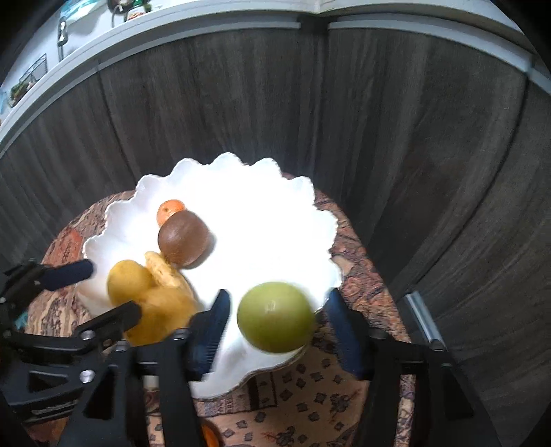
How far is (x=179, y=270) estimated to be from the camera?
0.749ft

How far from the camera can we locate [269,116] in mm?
397

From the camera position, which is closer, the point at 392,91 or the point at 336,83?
the point at 392,91

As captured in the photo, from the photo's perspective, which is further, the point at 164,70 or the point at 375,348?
the point at 164,70

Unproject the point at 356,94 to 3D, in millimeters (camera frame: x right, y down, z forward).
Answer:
(122, -224, 264)

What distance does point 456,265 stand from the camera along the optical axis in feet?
0.58

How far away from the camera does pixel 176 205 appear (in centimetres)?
24.3

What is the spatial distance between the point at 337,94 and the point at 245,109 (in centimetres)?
18.3

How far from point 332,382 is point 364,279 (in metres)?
0.12

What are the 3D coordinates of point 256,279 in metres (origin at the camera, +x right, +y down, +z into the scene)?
(-0.024, 0.045, 0.220)

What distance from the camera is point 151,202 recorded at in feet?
0.83

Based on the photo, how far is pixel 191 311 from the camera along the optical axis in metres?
0.16

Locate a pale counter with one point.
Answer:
(206, 24)

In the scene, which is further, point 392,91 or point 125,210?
point 125,210

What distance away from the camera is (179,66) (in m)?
0.26

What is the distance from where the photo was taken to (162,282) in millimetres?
187

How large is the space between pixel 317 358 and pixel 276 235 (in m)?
0.14

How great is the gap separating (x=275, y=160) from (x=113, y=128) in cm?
38.4
